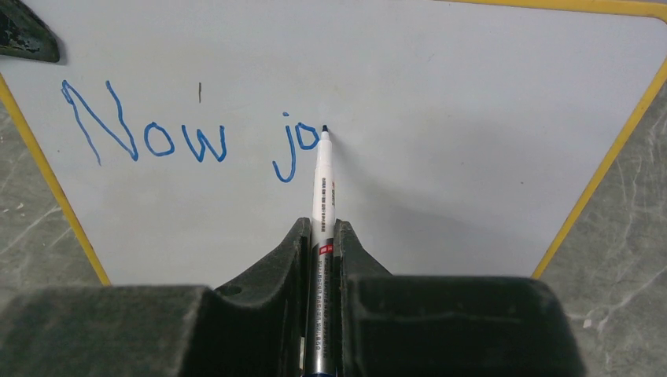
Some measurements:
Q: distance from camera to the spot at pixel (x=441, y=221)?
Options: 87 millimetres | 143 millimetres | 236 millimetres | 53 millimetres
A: 236 millimetres
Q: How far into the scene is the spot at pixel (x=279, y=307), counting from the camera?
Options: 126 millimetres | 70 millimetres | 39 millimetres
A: 70 millimetres
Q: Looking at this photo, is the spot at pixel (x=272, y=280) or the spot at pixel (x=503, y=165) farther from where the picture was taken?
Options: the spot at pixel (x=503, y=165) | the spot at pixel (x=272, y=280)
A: the spot at pixel (x=503, y=165)
